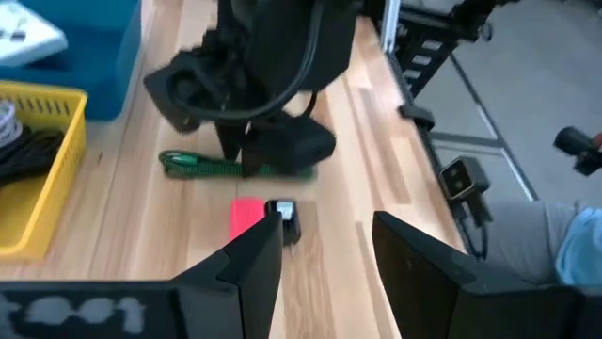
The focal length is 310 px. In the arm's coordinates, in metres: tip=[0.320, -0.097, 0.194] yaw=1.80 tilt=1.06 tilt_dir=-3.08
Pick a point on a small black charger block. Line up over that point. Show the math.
Small black charger block: at (293, 234)
Where the gripper would land: (249, 337)
Offset right in the picture ≈ 0.028 m
Offset up in the picture ≈ 0.084 m
Picture right, in the arm's axes = (cos(yaw), sin(yaw)) = (cos(1.80), sin(1.80)) = (-0.227, 0.974)
Picture up, in the arm's axes = (-sin(yaw), cos(yaw)) = (-0.974, -0.227)
Move = offset right × picture right + offset up × picture up = 0.028 × (-0.227, 0.974) + 0.084 × (-0.974, -0.227) = (-0.088, 0.008) m
New position = tip + move = (0.320, -0.097) + (-0.088, 0.008) = (0.232, -0.089) m
Length of the move = √((-0.088)² + 0.008²) = 0.088 m
Lined up before moving (within 0.02 m)? 0.088 ≥ 0.02, so no
